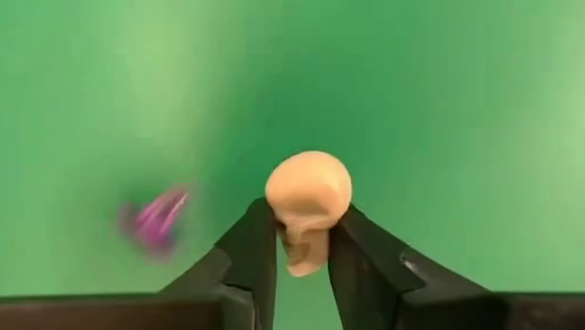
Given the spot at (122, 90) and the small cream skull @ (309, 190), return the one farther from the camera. spot at (122, 90)
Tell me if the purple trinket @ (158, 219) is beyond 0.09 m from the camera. yes
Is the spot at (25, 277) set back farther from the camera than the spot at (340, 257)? yes
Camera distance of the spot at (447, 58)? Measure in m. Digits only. 0.120
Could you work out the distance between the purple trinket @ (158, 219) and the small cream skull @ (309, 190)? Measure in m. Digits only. 0.058
